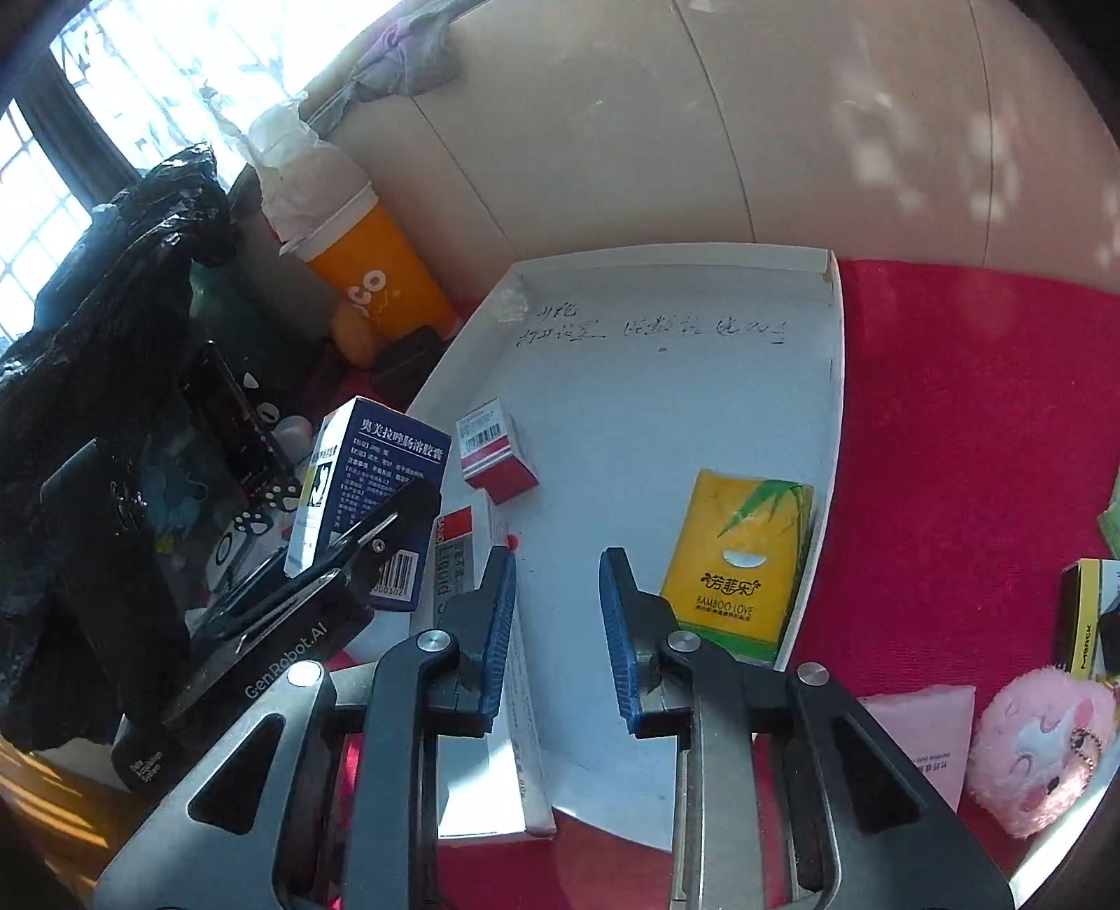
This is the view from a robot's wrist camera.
Q1. how long the small red-and-white box seen at <494, 452> in real life
In millimetres, please.
A1. 57 millimetres

Q2. Who's closer to the camera, the small red-and-white box seen at <494, 452> or the yellow tissue pack?
A2. the yellow tissue pack

Q3. Give me the depth of the long white box seen at <488, 780>. In millimetres, please.
A3. 146 millimetres

